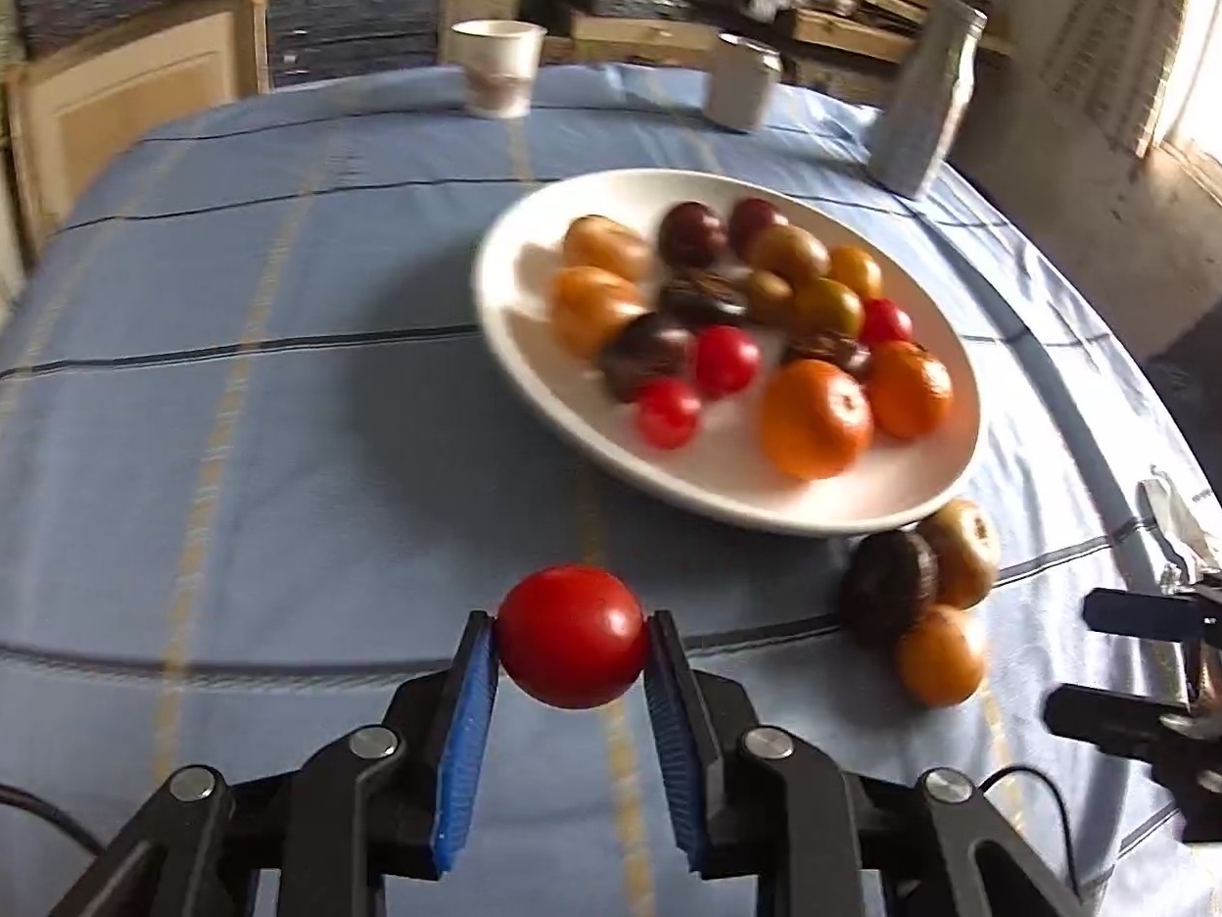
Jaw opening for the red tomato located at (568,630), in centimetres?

2.9 centimetres

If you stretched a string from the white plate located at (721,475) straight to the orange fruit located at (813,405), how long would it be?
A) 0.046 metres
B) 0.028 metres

A) 0.046 metres

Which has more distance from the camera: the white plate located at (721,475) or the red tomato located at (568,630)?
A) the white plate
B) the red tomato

A) the white plate

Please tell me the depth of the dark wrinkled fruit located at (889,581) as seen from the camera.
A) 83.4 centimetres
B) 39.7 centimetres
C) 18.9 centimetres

C) 18.9 centimetres

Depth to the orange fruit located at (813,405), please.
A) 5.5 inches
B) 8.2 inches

B) 8.2 inches

